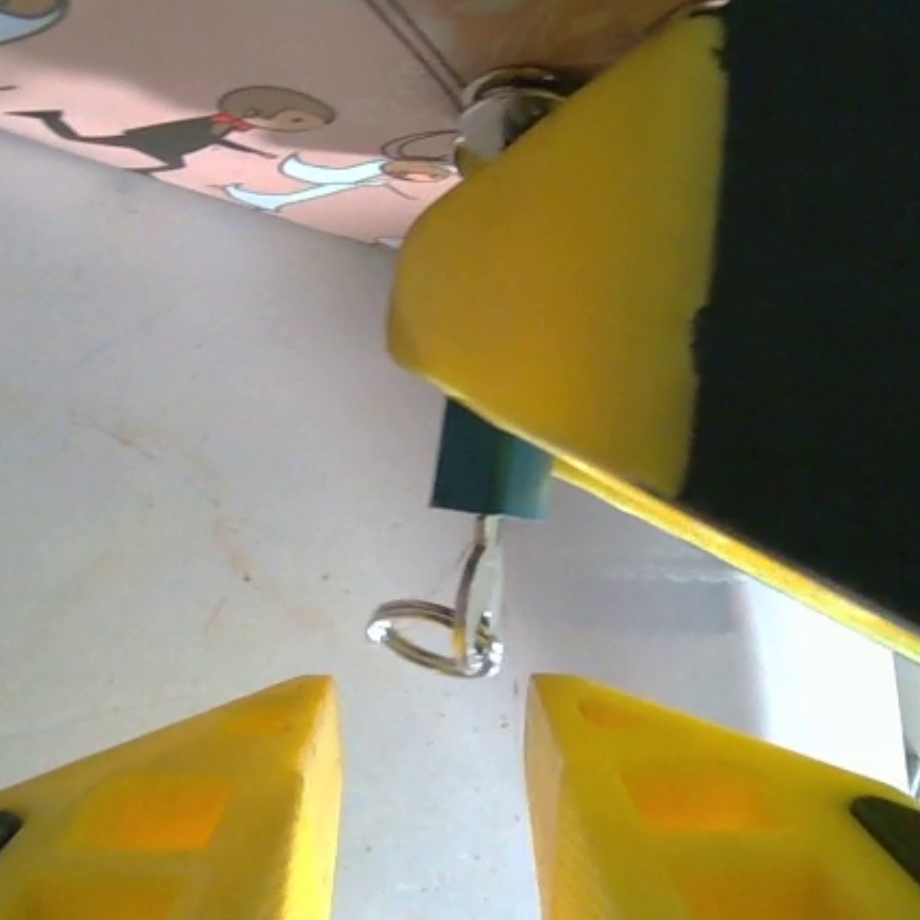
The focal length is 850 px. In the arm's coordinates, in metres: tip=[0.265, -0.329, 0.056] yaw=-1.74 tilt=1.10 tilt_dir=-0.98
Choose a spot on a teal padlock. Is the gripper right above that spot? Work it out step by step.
Teal padlock: pixel (491, 465)
Going straight down, the gripper lands at: (193, 694)
Offset right in the picture ≈ -0.010 m (measured in the arm's xy plane; from this camera angle, the point appears right of the landing spot)
Offset up in the picture ≈ 0.026 m
Picture right, in the arm's axes = (cos(yaw), sin(yaw)) = (cos(-1.74), sin(-1.74)) = (-0.168, -0.986)
Picture up, in the arm's axes = (-sin(yaw), cos(yaw)) = (0.986, -0.168)
Move = offset right × picture right + offset up × picture up = -0.010 × (-0.168, -0.986) + 0.026 × (0.986, -0.168) = (0.027, 0.005) m
New position = tip + move = (0.265, -0.329) + (0.027, 0.005) = (0.292, -0.324) m
Length of the move = √(0.027² + 0.005²) = 0.027 m
Lined up (within 0.02 m)? 0.027 ≥ 0.02, so no
